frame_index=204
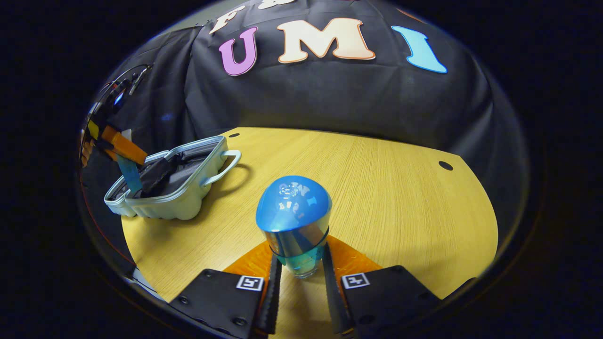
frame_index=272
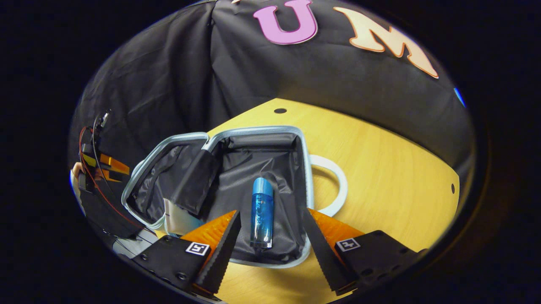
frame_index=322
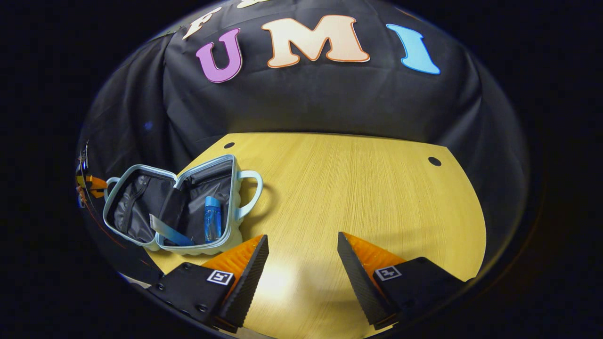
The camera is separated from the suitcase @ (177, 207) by 30.6 centimetres.
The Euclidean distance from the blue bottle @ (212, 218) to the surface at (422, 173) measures 58.9 centimetres.
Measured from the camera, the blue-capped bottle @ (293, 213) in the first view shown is 7.2 centimetres away.
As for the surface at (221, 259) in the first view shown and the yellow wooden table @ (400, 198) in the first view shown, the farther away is the yellow wooden table @ (400, 198) in the first view shown.
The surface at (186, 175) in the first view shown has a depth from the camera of 34.9 centimetres.
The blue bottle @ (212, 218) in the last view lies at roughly 29.0 centimetres from the camera.
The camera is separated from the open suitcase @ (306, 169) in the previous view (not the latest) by 21.8 centimetres.
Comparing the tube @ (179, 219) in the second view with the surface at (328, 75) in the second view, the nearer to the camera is the tube @ (179, 219) in the second view.
